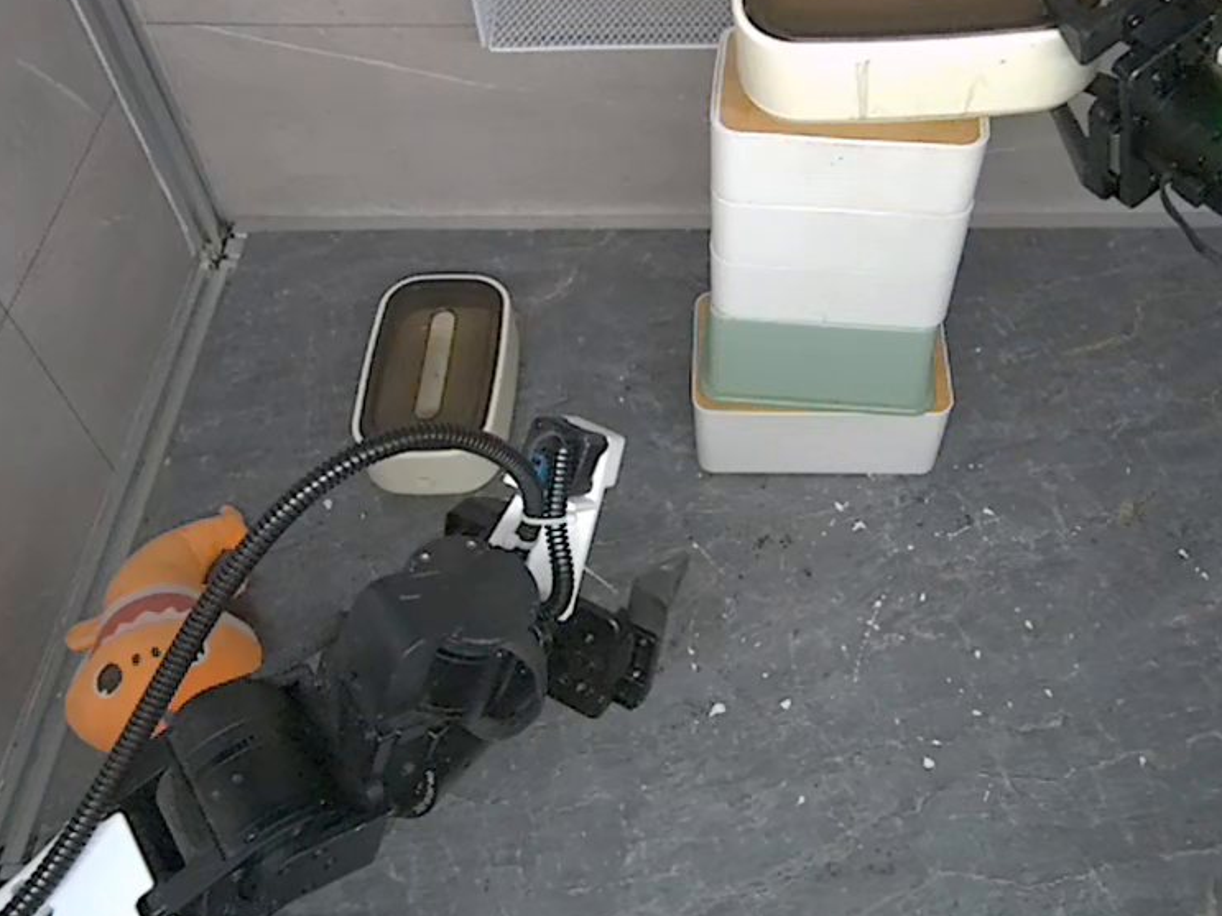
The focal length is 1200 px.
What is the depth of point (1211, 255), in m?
0.557
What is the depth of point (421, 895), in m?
0.825
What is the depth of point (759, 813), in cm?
86.2
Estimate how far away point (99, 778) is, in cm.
44.2
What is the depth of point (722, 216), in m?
0.823
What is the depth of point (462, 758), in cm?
51.3
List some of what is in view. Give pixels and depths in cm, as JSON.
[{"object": "white box grey-blue lid", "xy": [767, 262], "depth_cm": 84.8}, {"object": "bamboo-lid tissue box front", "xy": [892, 265], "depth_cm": 84.0}, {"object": "green square tissue box", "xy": [884, 367], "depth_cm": 92.7}, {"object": "large white bamboo-lid tissue box", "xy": [731, 434], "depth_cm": 99.6}]
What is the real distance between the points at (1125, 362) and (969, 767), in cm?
42.5
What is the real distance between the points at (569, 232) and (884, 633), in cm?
53.0
